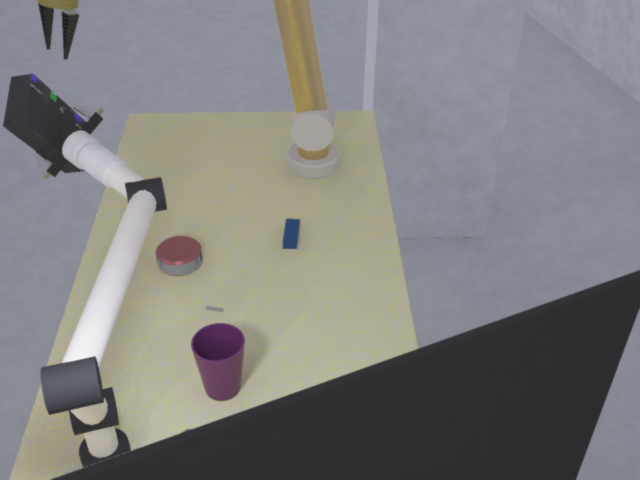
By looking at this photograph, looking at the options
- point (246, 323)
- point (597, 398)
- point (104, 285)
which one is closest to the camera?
point (597, 398)

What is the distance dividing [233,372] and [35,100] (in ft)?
1.778

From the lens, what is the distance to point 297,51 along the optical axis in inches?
58.67

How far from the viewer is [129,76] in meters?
3.972

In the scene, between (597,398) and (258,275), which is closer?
(597,398)

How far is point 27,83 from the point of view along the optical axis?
1.208 m

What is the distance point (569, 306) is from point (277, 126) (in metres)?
1.274

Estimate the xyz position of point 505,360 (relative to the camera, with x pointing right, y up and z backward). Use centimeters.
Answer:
(15.9, -10.3, -64.5)

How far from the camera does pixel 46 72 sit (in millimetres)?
4003

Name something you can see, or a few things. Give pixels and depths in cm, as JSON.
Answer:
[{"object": "box", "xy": [40, 118], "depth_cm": 122.4}, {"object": "cup", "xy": [219, 347], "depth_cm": 117.8}]

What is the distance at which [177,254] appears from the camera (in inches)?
54.73

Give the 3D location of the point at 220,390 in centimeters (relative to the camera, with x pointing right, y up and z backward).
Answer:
(-15.1, -22.9, -114.6)

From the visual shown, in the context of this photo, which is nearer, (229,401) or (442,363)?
(442,363)

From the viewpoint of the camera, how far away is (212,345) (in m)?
1.172

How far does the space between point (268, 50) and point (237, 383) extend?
10.953ft

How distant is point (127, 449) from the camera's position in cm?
105.9

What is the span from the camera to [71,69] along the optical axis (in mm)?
4032
